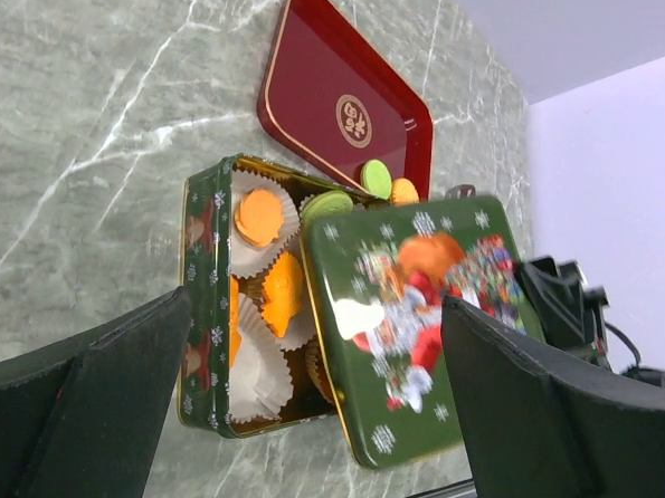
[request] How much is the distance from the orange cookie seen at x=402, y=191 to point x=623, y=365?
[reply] 53.5 centimeters.
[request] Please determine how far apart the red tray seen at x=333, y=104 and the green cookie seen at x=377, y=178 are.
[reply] 8.5 centimeters.
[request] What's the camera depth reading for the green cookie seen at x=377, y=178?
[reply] 44.8 centimeters.
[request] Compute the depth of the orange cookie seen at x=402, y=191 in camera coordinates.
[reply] 47.5 centimeters.
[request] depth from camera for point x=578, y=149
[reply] 85.7 centimeters.
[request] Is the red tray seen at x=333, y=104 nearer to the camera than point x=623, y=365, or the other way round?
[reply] The red tray seen at x=333, y=104.
